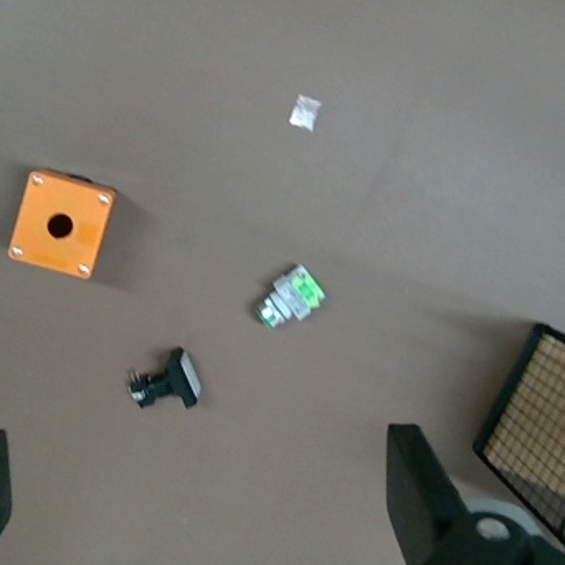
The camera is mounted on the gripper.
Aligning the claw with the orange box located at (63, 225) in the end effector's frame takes 143 millimeters to the left and 5 millimeters up.
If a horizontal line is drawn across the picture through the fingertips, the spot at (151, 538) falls below it.
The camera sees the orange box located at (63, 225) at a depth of 551 millimeters.
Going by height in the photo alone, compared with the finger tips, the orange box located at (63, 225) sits higher.
